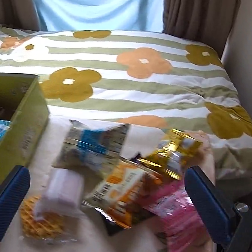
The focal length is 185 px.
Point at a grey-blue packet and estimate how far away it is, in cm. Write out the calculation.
Pixel: (93, 145)
Endpoints: (64, 139), (120, 152)
Size in the image = sqrt((120 - 64)^2 + (152 - 139)^2) = 57 px
Real size: about 10.8 cm
Depth = focal length * real size / size in the image = 185 * 10.8 / 57 = 35.1 cm
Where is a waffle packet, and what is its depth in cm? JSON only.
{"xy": [42, 220], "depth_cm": 26.2}
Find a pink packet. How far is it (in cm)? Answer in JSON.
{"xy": [177, 220], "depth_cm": 23.3}
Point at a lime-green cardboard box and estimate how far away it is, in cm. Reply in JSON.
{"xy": [21, 133], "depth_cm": 32.0}
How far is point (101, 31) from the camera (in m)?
1.171
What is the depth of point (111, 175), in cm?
30.2
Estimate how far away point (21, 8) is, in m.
1.270
